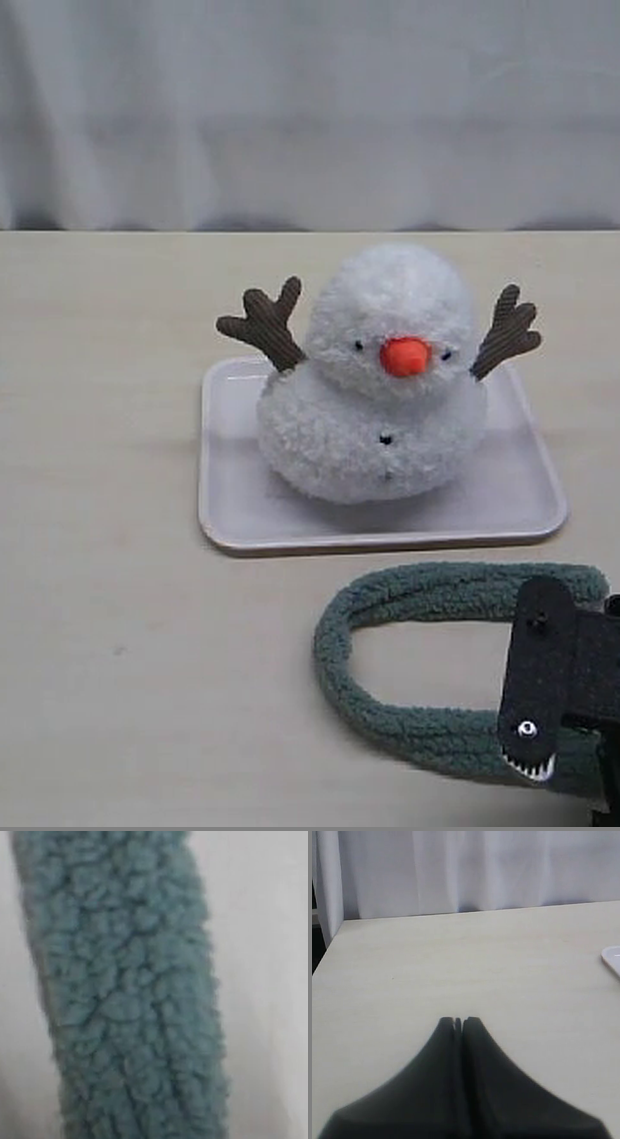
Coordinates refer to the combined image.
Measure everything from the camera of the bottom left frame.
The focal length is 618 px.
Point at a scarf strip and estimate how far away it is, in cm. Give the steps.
Location: (138, 1093)
Opposite edges: (60, 1103), (224, 1076)
Span in pixels = sqrt((224 - 60)^2 + (1103 - 1076)^2) = 166 px
Actual span: about 3.4 cm
Depth = focal length * actual span / span in pixels = 618 * 3.4 / 166 = 12.7 cm
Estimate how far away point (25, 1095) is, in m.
0.129
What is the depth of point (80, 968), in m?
0.117
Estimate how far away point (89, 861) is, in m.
0.114
